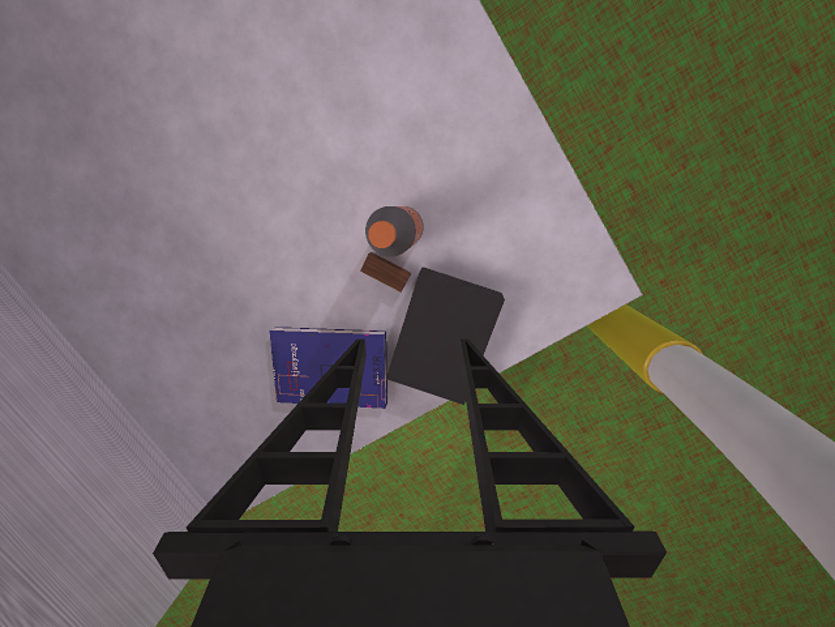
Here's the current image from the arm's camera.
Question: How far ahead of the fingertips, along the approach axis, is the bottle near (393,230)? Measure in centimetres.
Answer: Roughly 28.1 cm.

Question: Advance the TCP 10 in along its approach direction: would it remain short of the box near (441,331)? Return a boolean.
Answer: true

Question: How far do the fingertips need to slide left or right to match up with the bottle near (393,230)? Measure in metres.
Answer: 0.023 m to the left or so.

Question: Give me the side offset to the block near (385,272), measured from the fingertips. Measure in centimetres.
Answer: 4.5 cm to the left to line up with the block near (385,272).

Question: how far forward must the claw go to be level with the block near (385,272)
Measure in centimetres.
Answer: Still 41.6 cm.

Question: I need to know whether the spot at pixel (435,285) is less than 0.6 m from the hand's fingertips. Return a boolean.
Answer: true

